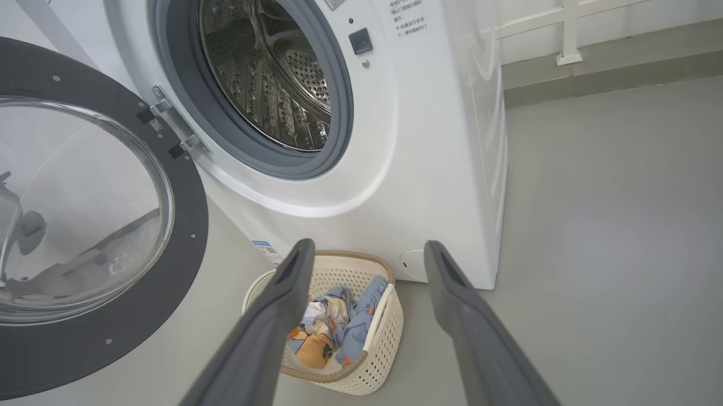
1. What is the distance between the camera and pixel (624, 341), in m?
Around 0.372 m.
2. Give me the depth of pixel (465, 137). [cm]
Around 30.4 cm.
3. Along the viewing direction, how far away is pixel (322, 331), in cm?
Around 50.5 cm.
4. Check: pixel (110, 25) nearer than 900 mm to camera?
Yes.
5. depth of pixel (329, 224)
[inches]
Around 20.8 in.
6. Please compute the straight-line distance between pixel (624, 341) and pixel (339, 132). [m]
Around 0.493 m.
